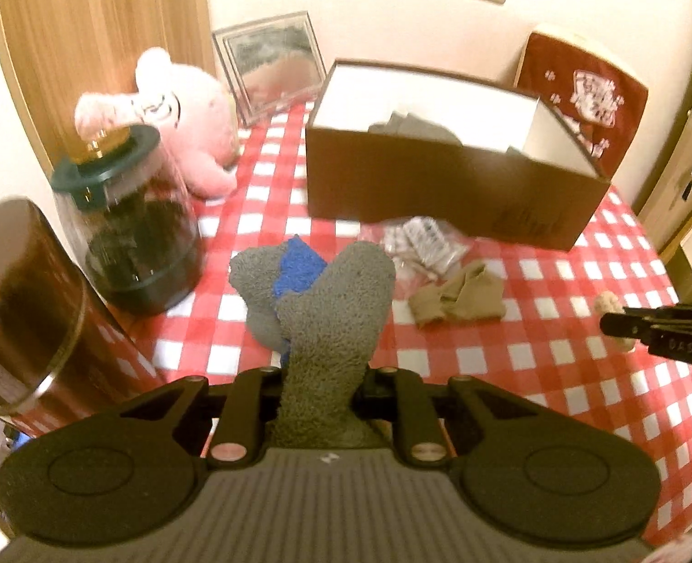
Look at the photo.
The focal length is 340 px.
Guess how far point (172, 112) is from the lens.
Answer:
31 cm
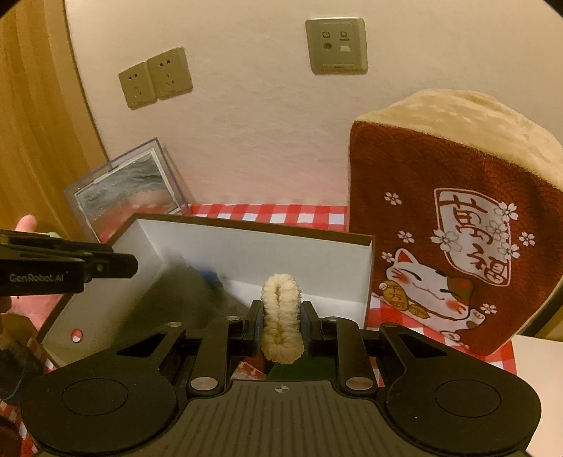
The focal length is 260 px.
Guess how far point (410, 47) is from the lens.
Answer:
28 cm
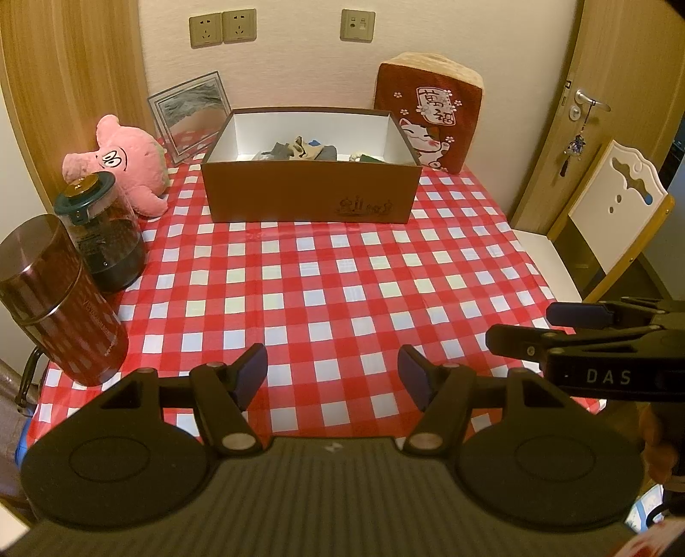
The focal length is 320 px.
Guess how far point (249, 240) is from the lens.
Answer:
50 cm
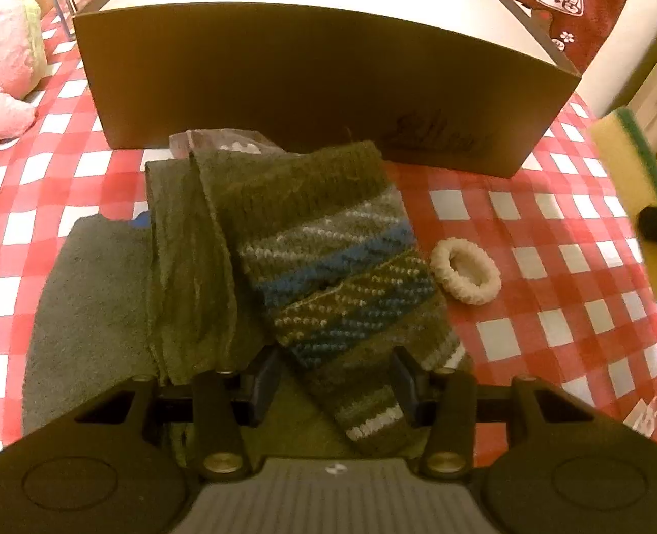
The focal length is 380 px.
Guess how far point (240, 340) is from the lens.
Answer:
16 cm
